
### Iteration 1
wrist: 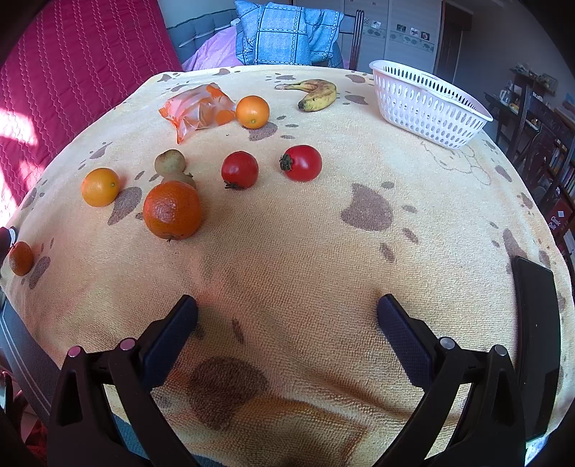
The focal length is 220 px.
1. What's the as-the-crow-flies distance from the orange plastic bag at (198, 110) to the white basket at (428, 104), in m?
Roughly 0.249 m
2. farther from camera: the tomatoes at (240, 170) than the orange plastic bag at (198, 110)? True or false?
False
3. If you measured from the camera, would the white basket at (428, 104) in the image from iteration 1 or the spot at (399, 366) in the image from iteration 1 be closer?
The spot at (399, 366) in the image from iteration 1
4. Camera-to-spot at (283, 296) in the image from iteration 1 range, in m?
Roughly 0.116 m

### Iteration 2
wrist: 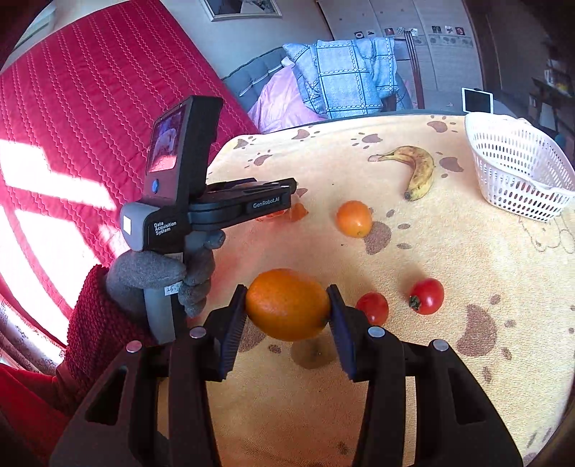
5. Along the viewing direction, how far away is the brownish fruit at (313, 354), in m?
Roughly 0.164 m
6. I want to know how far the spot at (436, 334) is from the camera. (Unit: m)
Roughly 0.131 m

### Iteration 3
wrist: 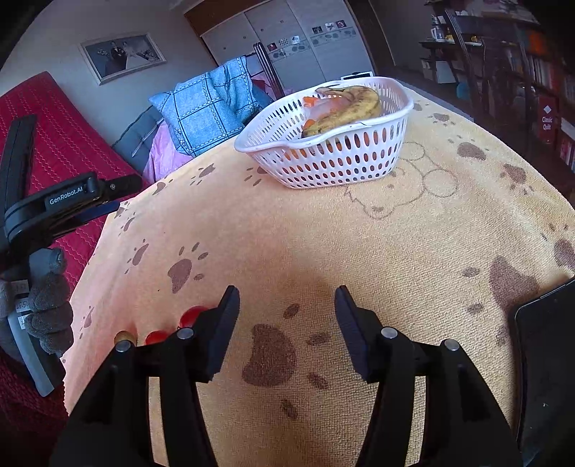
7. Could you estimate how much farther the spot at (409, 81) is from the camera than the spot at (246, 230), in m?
Roughly 2.149 m
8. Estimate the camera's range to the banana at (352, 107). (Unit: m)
Roughly 0.173 m
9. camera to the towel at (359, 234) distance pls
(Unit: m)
Roughly 0.162 m
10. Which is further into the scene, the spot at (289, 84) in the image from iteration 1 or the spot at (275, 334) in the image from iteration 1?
The spot at (289, 84) in the image from iteration 1
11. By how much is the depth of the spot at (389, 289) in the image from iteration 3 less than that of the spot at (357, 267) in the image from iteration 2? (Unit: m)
0.082 m
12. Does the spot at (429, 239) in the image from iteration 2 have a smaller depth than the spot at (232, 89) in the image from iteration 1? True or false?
True
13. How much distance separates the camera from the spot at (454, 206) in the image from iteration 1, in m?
Roughly 0.154 m
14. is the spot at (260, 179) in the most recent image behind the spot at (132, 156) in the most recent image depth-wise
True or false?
False
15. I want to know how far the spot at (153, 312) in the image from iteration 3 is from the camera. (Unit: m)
Roughly 0.201 m
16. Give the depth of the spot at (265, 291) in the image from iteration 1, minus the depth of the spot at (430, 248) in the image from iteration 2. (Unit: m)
-0.066 m
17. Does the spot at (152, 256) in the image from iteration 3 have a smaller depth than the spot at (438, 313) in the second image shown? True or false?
False
